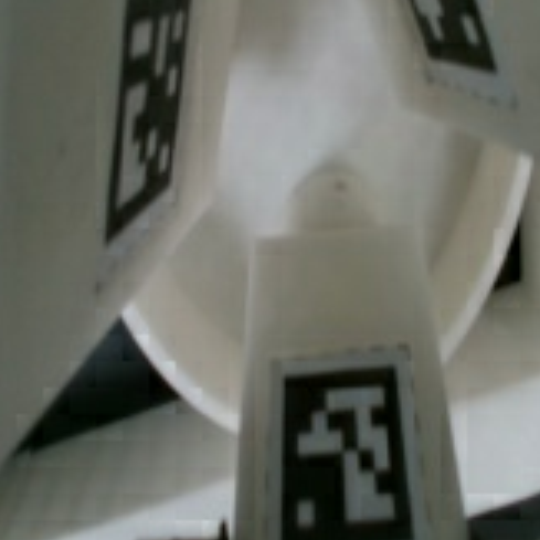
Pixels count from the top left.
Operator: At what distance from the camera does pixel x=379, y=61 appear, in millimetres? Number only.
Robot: 134
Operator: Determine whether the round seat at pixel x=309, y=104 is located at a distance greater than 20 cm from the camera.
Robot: No
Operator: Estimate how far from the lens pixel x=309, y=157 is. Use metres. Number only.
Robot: 0.141
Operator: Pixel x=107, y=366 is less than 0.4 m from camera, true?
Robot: Yes
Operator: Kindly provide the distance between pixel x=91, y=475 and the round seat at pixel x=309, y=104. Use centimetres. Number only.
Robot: 8.4
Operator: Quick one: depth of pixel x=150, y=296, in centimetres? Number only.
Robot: 13.2
